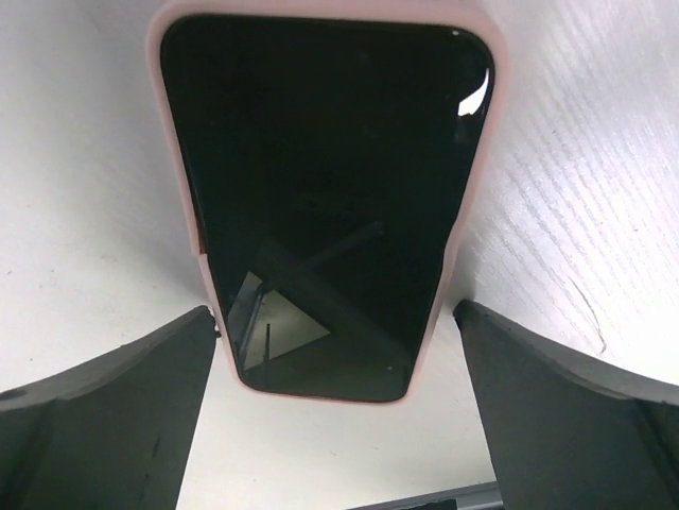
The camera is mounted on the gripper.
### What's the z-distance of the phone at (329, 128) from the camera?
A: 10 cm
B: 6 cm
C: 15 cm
A

